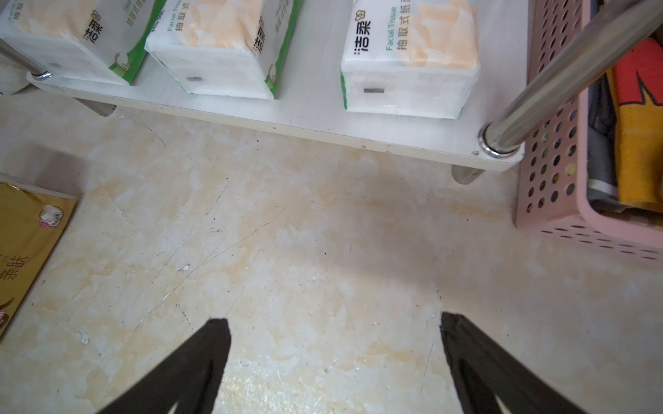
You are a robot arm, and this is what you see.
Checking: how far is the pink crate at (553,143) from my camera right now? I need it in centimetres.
approx. 19.7cm
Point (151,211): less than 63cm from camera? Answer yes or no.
yes
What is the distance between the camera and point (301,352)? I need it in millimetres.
approx. 218mm
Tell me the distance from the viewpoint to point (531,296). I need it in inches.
approx. 8.4in
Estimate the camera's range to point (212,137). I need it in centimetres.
approx. 29.3cm
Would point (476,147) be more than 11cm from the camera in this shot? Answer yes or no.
yes
